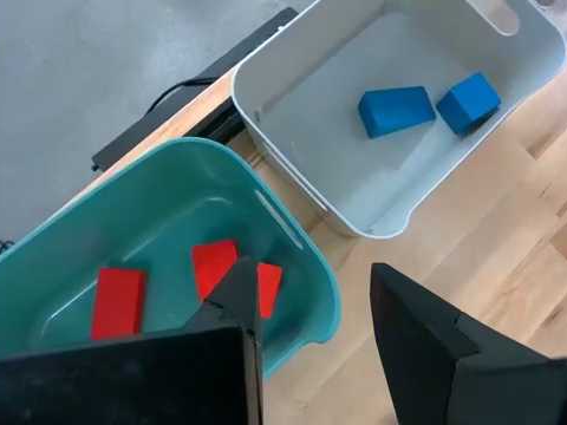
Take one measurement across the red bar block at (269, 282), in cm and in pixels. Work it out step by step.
Real span: about 3.0 cm
Edges: (269, 265), (269, 316)
Span in pixels = 316 - 265 = 51 px
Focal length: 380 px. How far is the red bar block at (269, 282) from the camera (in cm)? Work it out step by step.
Distance from the camera = focal length * real span / span in pixels = 380 * 3.0 / 51 = 22.4 cm
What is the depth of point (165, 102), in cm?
66.6
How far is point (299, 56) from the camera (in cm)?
27.4
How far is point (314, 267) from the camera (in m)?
0.233
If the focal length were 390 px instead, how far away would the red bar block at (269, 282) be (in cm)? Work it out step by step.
Distance from the camera = focal length * real span / span in pixels = 390 * 3.0 / 51 = 22.9 cm
